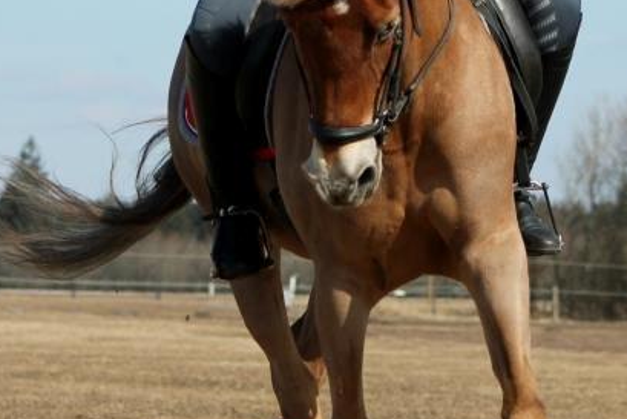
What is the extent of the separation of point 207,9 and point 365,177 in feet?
5.63

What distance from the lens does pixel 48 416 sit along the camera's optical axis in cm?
1600

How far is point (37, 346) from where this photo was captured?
29.3 metres

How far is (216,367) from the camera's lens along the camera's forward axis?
968 inches

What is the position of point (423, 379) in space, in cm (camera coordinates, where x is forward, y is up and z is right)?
(2307, -231, 150)

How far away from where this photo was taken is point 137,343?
31.6 m

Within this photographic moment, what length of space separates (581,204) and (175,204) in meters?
53.7

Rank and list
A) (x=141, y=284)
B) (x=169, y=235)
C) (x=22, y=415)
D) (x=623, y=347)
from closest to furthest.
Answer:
(x=22, y=415) < (x=623, y=347) < (x=141, y=284) < (x=169, y=235)

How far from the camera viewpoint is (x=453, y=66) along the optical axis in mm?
5430

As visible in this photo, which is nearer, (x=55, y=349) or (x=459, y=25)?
(x=459, y=25)

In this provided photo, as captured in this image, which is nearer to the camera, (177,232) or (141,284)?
(141,284)

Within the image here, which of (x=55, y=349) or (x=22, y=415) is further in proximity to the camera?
(x=55, y=349)

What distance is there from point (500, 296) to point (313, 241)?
66 cm

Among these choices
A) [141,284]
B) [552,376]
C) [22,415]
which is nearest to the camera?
[22,415]

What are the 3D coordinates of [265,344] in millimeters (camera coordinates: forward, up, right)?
(6880, -544, -191)

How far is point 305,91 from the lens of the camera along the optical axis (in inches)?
207

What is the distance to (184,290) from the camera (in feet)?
200

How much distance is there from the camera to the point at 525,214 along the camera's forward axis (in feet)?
19.9

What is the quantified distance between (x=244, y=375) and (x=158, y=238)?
150 feet

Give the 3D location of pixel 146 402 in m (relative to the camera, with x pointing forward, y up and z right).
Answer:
(17.95, -2.03, -1.75)

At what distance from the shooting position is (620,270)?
5594 cm

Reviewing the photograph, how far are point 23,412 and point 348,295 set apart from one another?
1139 cm

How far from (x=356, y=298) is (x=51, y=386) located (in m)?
15.2
